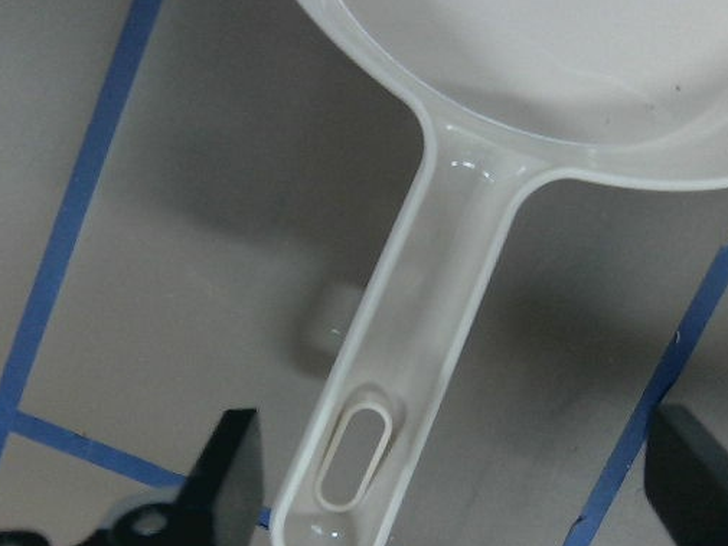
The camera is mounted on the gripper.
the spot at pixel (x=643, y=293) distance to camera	25.0 cm
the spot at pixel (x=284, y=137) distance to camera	24.4 cm
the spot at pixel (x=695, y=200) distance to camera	24.6 cm
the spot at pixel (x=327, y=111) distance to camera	24.4 cm
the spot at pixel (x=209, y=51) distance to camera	24.3 cm
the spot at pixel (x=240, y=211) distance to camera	24.8 cm
